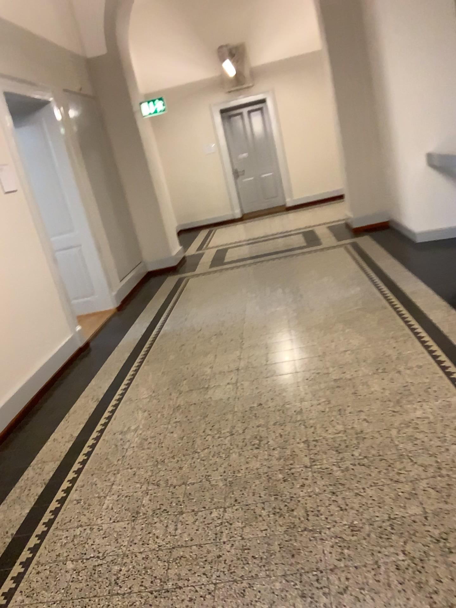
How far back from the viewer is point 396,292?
4.35 metres

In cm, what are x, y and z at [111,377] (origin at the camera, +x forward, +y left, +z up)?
(393, 91, -58)

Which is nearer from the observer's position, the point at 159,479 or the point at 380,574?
the point at 380,574

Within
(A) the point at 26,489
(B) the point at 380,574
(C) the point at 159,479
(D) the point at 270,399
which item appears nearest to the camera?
(B) the point at 380,574

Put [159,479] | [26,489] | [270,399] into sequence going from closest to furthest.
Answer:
[159,479]
[26,489]
[270,399]

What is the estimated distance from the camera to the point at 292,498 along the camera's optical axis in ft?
7.09

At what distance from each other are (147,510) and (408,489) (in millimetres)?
1138

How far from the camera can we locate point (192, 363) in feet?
12.6

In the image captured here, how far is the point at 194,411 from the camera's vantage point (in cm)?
312

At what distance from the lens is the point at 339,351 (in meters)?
3.46

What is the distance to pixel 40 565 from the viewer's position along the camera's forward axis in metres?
2.12

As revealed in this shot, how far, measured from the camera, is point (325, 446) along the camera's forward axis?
246cm

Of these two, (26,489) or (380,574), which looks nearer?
(380,574)

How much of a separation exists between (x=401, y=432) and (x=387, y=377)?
57cm

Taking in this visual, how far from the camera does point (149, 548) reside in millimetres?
2068

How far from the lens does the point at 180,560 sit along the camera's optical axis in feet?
6.46

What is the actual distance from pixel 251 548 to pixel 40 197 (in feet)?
13.0

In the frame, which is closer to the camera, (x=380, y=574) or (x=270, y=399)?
(x=380, y=574)

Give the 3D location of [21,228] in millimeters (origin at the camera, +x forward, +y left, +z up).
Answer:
(4121, 1684, 602)

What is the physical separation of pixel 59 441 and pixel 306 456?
157 centimetres

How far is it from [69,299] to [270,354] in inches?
89.6

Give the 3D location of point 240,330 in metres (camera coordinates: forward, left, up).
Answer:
(4.31, -0.09, -0.24)

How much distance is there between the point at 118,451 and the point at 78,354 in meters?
1.98
